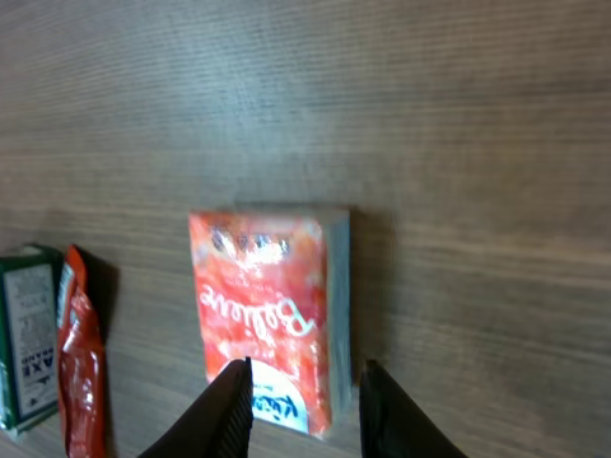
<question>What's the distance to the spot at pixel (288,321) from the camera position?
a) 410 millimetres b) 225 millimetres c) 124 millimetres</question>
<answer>c</answer>
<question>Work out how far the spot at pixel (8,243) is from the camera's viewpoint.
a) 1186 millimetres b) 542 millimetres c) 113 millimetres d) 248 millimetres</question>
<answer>d</answer>
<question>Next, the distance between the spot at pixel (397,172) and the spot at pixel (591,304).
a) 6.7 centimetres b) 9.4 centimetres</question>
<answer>a</answer>
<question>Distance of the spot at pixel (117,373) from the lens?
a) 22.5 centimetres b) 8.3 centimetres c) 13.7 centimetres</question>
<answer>a</answer>
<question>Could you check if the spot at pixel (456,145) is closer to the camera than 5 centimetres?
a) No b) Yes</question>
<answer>a</answer>
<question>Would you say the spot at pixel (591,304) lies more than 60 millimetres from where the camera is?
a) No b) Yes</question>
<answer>b</answer>
